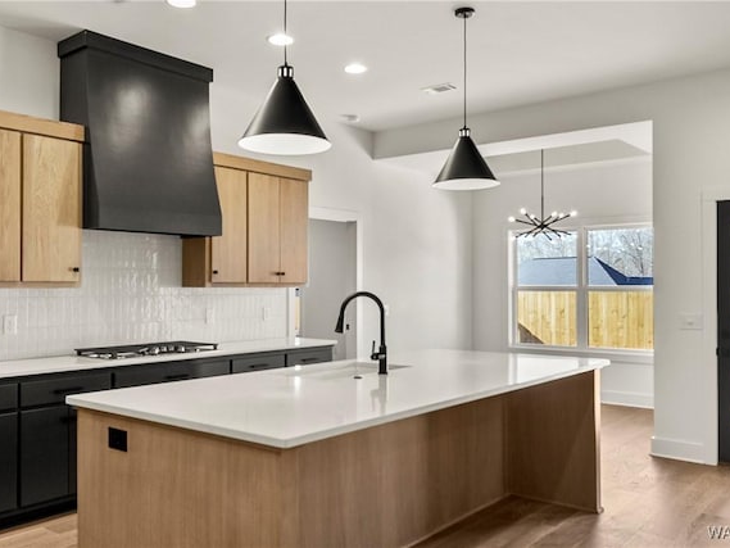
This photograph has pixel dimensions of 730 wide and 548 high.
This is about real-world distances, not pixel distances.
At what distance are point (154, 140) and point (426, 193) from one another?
3987 millimetres

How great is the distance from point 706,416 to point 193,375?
3.74 m

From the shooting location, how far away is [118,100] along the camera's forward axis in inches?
171

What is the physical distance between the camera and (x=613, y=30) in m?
4.29

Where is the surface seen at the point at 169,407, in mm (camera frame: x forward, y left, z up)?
(2447, 701, -480)

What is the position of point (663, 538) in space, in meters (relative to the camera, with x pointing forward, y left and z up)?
(3.53, -1.54, -1.36)

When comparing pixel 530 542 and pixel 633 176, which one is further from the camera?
pixel 633 176

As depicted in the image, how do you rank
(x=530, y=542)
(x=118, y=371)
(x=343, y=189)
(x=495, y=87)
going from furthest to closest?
(x=343, y=189), (x=495, y=87), (x=118, y=371), (x=530, y=542)

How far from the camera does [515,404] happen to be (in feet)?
13.8

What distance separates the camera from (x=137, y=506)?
8.25 ft

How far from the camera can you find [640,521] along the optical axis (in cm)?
379

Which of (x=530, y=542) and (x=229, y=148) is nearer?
(x=530, y=542)

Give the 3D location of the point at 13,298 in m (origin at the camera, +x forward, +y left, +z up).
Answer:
(4.16, 2.15, -0.15)

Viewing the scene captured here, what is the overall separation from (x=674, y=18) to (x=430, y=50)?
4.92 ft

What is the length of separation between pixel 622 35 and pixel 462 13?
1.15 meters

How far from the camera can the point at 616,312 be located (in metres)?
7.85

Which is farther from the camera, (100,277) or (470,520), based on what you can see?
(100,277)

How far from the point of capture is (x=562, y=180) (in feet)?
26.8

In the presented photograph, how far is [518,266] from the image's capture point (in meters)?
8.66

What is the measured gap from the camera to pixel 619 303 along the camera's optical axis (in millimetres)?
7837

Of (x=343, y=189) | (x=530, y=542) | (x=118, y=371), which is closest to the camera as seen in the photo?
(x=530, y=542)

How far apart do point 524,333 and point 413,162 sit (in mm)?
2843

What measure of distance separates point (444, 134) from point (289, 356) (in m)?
2.69
